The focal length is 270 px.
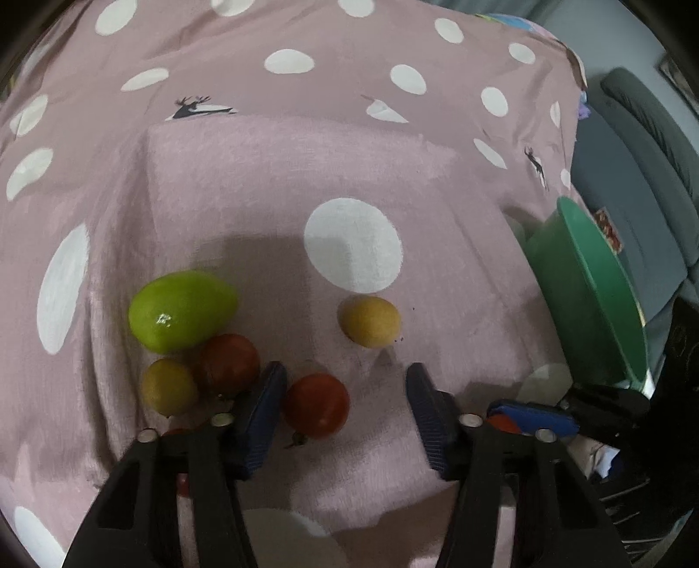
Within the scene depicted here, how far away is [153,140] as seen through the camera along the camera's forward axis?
0.122m

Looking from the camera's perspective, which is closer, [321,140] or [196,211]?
[196,211]

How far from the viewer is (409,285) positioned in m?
0.170

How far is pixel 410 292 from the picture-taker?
0.167 m

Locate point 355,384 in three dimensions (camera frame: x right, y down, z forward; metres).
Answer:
(0.004, 0.044, 0.134)

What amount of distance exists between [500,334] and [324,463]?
13.8 centimetres

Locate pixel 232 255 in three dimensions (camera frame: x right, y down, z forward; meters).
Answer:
(-0.064, -0.024, 0.139)

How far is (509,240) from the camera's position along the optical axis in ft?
0.606

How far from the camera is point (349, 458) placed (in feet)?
0.381

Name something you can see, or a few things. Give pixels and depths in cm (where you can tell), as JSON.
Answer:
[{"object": "small yellow-green fruit", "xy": [168, 386], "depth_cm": 8.5}, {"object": "green fruit", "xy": [181, 310], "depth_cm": 9.1}, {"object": "grey sofa", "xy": [633, 174]}, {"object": "round yellow fruit", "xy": [369, 321], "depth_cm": 13.0}, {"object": "red tomato", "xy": [227, 365], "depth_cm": 9.9}]

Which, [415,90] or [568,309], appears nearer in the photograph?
[568,309]

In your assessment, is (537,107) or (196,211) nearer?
(196,211)

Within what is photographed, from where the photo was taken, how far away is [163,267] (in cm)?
11.9

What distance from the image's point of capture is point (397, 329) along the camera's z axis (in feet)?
0.442

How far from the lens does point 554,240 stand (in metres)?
0.166

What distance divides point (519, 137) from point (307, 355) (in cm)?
57.6

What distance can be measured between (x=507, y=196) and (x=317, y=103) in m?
0.257

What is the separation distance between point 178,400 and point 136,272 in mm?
69
